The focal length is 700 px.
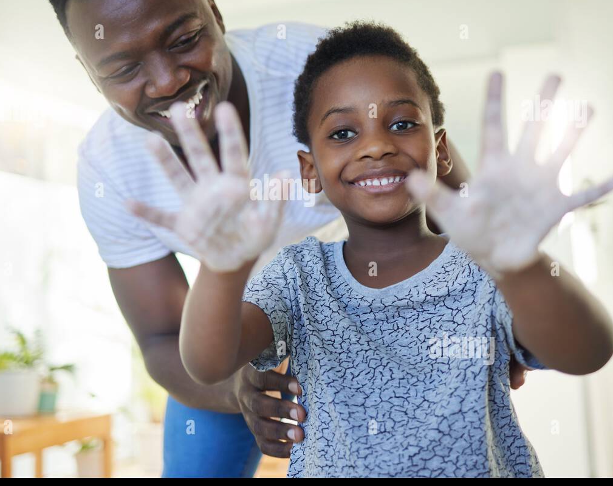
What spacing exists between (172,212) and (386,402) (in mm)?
277

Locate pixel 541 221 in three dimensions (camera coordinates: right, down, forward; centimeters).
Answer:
(15, -1, 45)

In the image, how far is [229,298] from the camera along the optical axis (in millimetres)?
530

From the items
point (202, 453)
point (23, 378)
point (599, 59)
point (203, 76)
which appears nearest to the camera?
point (203, 76)

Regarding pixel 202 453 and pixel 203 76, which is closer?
pixel 203 76

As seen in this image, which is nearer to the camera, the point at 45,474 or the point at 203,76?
the point at 203,76

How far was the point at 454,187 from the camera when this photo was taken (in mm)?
943

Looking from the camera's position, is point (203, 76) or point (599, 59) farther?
point (599, 59)

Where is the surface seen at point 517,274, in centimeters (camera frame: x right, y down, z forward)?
(15, 2, 49)

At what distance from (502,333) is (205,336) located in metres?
0.25

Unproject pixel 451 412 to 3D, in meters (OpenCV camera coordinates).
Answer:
(0.12, 0.14, 0.61)

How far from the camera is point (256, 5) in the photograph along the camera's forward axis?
222 cm

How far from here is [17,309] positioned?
2.38 metres

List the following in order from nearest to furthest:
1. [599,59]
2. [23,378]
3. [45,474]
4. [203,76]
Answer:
1. [203,76]
2. [599,59]
3. [23,378]
4. [45,474]

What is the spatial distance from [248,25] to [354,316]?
178 centimetres

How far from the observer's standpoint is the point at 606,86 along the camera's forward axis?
1671 mm

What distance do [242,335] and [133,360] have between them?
2.26 m

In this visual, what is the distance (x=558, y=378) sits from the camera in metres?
2.22

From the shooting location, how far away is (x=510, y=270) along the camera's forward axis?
482 mm

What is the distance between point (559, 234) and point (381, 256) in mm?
1676

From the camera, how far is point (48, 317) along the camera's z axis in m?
2.50

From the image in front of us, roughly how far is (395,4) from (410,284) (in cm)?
192

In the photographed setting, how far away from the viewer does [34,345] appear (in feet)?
7.43
